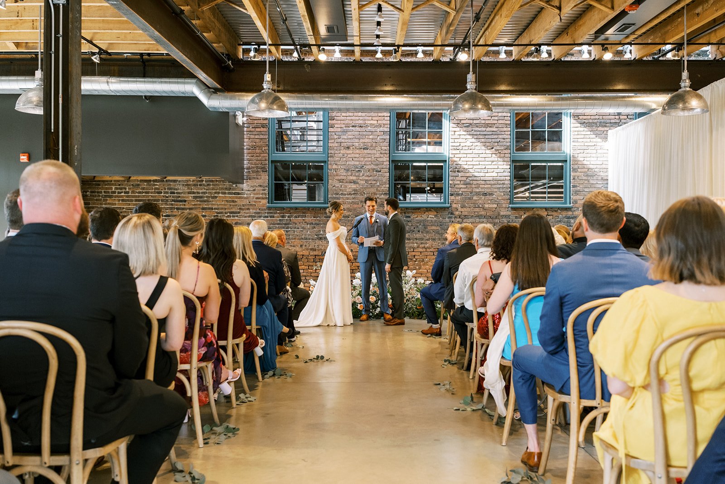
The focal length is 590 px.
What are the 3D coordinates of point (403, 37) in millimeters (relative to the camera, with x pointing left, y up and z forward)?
(-468, 2355, 6820)

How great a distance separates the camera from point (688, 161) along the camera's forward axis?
7.97 metres

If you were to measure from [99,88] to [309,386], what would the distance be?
5189 millimetres

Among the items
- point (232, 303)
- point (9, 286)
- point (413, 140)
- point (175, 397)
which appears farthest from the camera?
point (413, 140)

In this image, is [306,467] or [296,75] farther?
[296,75]

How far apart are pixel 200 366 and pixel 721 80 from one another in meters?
7.02

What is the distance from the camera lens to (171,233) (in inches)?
134

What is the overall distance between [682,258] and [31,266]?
79.0 inches

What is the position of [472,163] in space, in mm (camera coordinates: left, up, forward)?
(-1941, 1379, 10391)

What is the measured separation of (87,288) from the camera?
1896 mm

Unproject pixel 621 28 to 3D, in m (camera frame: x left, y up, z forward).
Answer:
(-3.02, 2.48, 6.87)

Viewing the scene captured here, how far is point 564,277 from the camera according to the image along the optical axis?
261 cm

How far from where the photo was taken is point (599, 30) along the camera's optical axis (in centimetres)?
680

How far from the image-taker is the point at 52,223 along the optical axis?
193 cm

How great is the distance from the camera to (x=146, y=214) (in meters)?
2.71

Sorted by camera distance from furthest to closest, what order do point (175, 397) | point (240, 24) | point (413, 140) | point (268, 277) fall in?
point (413, 140) → point (240, 24) → point (268, 277) → point (175, 397)

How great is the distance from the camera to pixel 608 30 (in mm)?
6871

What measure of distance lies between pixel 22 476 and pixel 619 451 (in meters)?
2.28

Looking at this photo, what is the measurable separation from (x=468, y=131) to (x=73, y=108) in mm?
7537

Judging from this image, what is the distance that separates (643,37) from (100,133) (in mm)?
7666

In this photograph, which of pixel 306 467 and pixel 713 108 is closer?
pixel 306 467

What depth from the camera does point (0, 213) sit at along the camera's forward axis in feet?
30.2
